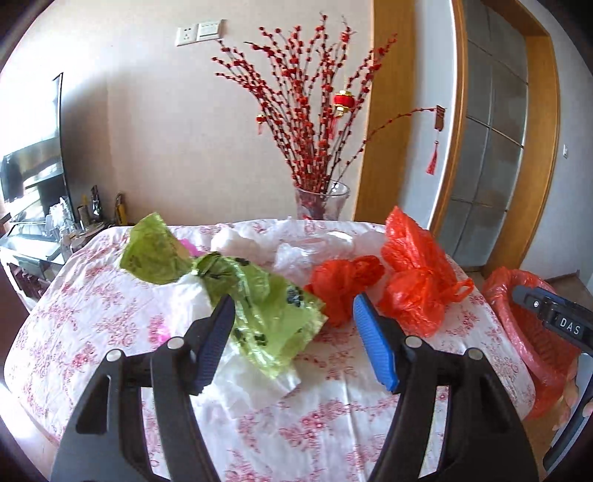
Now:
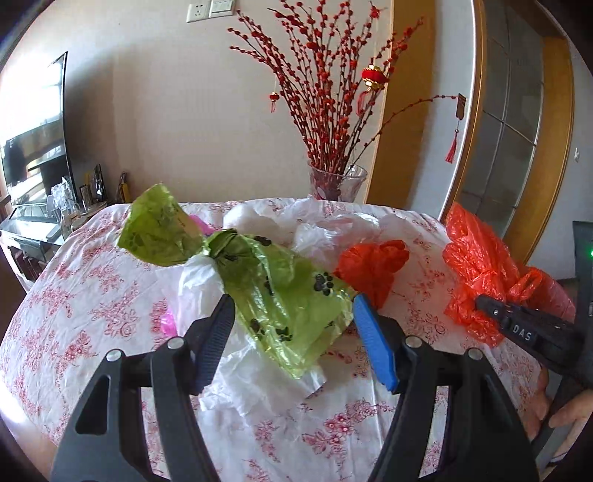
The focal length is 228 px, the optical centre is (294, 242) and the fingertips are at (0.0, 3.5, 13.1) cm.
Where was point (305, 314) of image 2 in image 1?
[279, 323]
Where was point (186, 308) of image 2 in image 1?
[180, 320]
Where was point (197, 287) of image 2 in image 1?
[188, 302]
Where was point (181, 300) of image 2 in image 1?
[175, 314]
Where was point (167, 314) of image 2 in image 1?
[163, 325]
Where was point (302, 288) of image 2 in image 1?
[277, 301]
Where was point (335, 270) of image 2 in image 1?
[308, 285]
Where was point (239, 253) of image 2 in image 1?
[222, 273]
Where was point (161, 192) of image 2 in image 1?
[156, 220]
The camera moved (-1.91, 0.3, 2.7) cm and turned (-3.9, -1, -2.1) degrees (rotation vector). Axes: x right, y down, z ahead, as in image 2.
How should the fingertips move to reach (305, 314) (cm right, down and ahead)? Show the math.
Same point in image 1: (279, 323)
Lens distortion: too large to triangulate
Depth ≈ 15.1 cm
Right of the camera ≈ 0.8 cm
Down from the camera ≈ 5.0 cm
Offset = (right, down, depth) − fingertips = (0.8, 5.0, 15.1) − (0.0, 3.5, 13.1) = (0.8, 1.5, 2.0) cm
Would the fingertips close on that exact spot? no
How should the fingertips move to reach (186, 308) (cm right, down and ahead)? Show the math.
Same point in image 1: (180, 320)
Lens distortion: too large to triangulate
Depth ≈ 15.8 cm
Right of the camera ≈ -8.4 cm
Down from the camera ≈ 5.1 cm
Offset = (right, down, depth) − fingertips = (-8.4, 5.1, 15.8) − (0.0, 3.5, 13.1) = (-8.4, 1.6, 2.7) cm
Would the fingertips close on that exact spot? no
